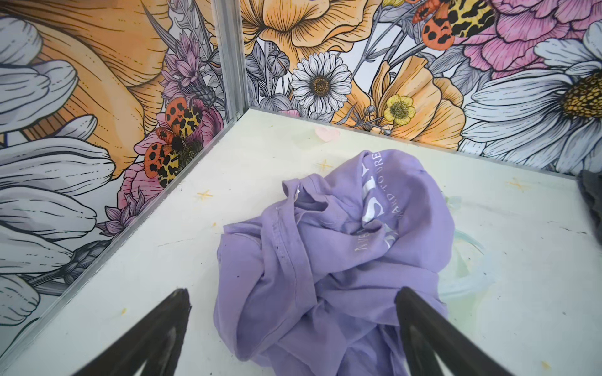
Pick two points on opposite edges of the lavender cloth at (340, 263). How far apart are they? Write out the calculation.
Real size ≈ 20.2 cm
Opposite edges: (219, 263), (447, 263)
Size in pixels = 447 − 219 = 228 px
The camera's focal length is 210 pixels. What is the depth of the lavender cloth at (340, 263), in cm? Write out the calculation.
Depth = focal length × real size / size in pixels = 210 × 20.2 / 228 = 18.6 cm
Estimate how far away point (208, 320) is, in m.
0.204
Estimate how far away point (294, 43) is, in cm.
41.6
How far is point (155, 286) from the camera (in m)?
0.223
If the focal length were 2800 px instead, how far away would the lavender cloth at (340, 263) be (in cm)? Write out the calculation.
Depth = focal length × real size / size in pixels = 2800 × 20.2 / 228 = 248.1 cm
